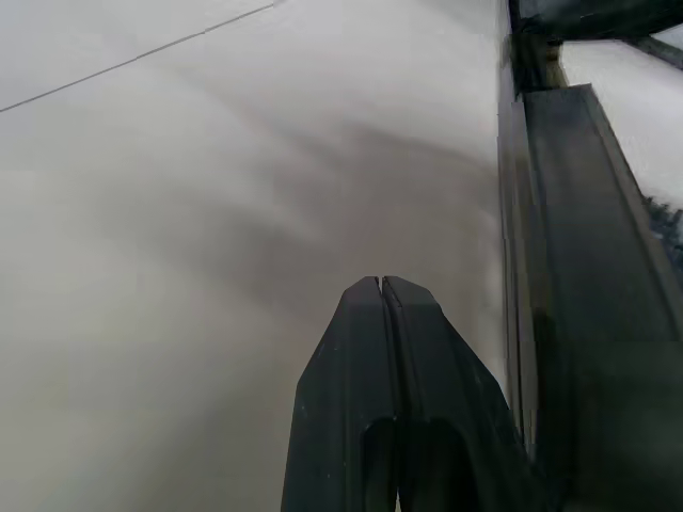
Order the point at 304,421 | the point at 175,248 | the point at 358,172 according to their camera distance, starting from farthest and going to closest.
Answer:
the point at 358,172 > the point at 175,248 > the point at 304,421

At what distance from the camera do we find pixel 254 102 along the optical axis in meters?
0.202

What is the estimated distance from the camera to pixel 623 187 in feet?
0.304

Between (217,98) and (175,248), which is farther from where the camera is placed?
(217,98)

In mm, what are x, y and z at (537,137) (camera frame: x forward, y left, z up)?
(110, -52, 32)

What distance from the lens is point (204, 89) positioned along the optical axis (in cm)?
19.7

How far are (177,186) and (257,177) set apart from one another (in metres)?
0.031

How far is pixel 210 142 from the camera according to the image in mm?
174

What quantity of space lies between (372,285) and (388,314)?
0.011 m

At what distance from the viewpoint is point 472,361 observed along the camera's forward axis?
0.219 ft

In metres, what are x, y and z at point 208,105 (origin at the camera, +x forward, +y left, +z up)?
(0.190, 0.060, 0.070)

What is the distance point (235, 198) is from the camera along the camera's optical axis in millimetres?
158

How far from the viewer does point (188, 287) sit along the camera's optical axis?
128mm

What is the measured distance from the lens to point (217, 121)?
184mm

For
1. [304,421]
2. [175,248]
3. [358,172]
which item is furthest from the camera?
[358,172]

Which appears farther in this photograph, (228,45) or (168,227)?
(228,45)

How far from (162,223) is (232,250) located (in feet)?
0.081

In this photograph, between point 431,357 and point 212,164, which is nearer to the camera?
point 431,357

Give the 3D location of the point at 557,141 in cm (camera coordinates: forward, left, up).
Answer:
(10.7, -5.5, 3.0)

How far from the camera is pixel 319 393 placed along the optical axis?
0.205 ft

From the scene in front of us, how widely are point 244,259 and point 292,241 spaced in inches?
0.78

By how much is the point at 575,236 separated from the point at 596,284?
0.013 m

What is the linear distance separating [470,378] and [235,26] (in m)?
0.254
